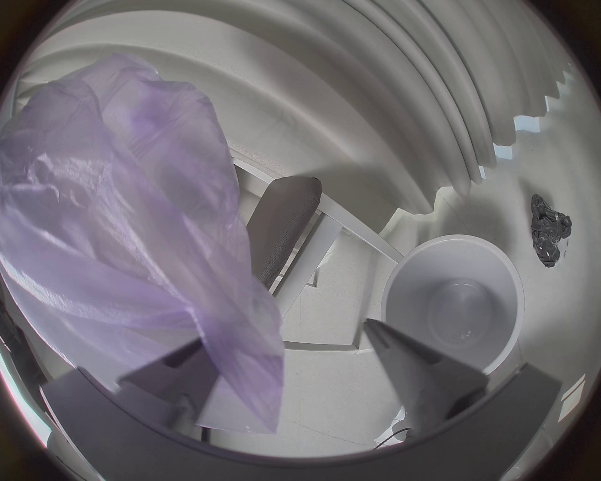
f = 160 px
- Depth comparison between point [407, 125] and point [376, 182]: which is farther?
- point [376, 182]
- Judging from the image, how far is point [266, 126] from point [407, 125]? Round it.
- 33 cm
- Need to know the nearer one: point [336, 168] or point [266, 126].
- point [266, 126]
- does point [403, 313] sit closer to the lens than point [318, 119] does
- yes
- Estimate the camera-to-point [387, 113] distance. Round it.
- 27 cm
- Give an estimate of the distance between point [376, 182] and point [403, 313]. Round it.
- 37 cm
